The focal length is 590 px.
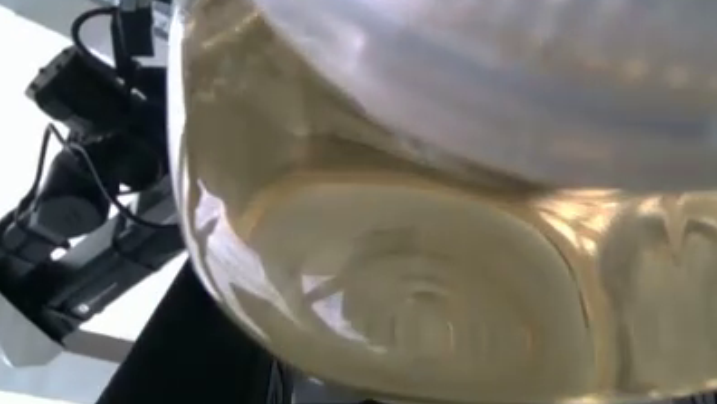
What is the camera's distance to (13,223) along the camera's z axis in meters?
0.606

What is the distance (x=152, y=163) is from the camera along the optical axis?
1.886ft

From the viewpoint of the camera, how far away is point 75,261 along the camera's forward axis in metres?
0.629

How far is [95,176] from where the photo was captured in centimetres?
57.0

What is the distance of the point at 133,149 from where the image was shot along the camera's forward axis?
0.563 m

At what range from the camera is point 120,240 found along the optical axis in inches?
24.07

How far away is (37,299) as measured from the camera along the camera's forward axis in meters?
0.634

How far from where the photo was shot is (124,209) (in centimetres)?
59.2

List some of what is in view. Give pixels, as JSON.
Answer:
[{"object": "bottle", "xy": [554, 191]}]
